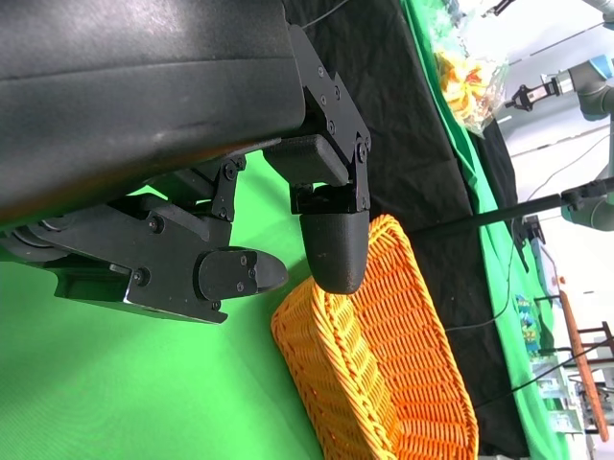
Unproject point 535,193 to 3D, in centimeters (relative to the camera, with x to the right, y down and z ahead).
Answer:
(96.5, -16.2, 162.2)

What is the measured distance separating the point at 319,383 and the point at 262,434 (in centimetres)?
5.9

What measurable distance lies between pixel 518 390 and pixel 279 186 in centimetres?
74.8

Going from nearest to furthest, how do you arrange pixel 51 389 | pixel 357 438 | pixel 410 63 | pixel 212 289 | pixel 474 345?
pixel 212 289 < pixel 51 389 < pixel 357 438 < pixel 410 63 < pixel 474 345

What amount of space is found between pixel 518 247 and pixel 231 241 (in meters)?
0.958

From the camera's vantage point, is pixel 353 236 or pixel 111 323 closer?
pixel 353 236

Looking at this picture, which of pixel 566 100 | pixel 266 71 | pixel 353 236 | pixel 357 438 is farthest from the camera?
pixel 566 100

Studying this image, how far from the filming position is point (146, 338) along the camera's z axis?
0.789 feet

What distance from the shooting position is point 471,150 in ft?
2.531

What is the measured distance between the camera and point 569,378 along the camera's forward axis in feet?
2.826

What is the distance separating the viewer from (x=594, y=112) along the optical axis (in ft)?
3.551

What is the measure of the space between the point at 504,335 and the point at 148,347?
76.8 centimetres

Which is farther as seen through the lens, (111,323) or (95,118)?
(111,323)

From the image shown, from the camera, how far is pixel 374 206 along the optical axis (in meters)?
0.813

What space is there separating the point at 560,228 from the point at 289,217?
67.46 inches

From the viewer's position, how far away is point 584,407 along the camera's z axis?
901mm

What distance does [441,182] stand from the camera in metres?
0.747

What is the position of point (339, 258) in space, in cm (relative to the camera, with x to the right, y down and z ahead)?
(0.9, 1.0, 13.8)

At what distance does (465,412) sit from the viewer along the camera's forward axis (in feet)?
1.391

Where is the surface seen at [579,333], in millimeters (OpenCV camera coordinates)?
(751, 292, 1049)

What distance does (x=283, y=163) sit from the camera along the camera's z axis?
0.122 metres

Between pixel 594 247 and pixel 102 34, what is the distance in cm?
202.1

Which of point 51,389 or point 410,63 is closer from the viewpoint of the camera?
point 51,389
